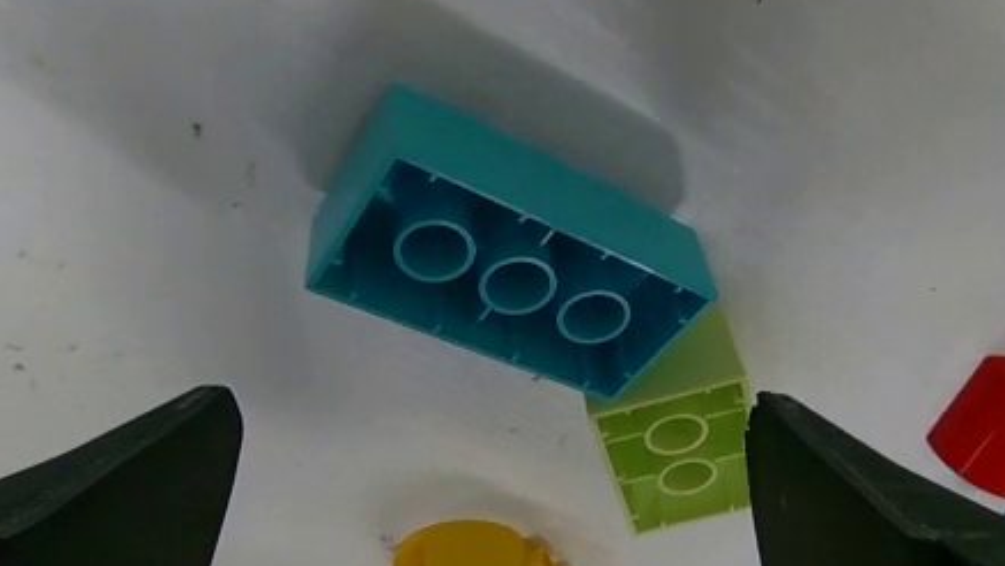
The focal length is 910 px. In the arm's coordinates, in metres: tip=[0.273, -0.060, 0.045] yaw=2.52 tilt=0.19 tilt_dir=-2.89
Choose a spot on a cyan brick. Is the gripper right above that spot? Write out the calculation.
Cyan brick: pixel (513, 245)
Going straight down, the gripper lands at: (468, 344)
Error right in the picture ≈ 0.008 m
Error up in the picture ≈ 0.021 m
Picture right, in the arm's axes = (cos(yaw), sin(yaw)) = (cos(2.52), sin(2.52)) = (-0.813, 0.582)
Picture up, in the arm's axes = (-sin(yaw), cos(yaw)) = (-0.582, -0.813)
Move = error right · picture right + error up · picture up = 0.008 · (-0.813, 0.582) + 0.021 · (-0.582, -0.813) = (-0.019, -0.012) m
Goal = tip + move = (0.273, -0.060) + (-0.019, -0.012) = (0.254, -0.072) m
Length of the move = √((-0.019)² + (-0.012)²) = 0.022 m
Lined up (within 0.02 m)? 0.022 ≥ 0.02, so no
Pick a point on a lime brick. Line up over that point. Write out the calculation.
Lime brick: pixel (674, 429)
Going straight down, the gripper lands at: (468, 344)
Error right in the picture ≈ 0.042 m
Error up in the picture ≈ -0.029 m
Picture right, in the arm's axes = (cos(yaw), sin(yaw)) = (cos(2.52), sin(2.52)) = (-0.813, 0.582)
Picture up, in the arm's axes = (-sin(yaw), cos(yaw)) = (-0.582, -0.813)
Move = error right · picture right + error up · picture up = 0.042 · (-0.813, 0.582) + (-0.029) · (-0.582, -0.813) = (-0.017, 0.048) m
Goal = tip + move = (0.273, -0.060) + (-0.017, 0.048) = (0.256, -0.012) m
Length of the move = √((-0.017)² + 0.048²) = 0.051 m
Lined up to begin with (within 0.02 m)? 0.051 ≥ 0.02, so no
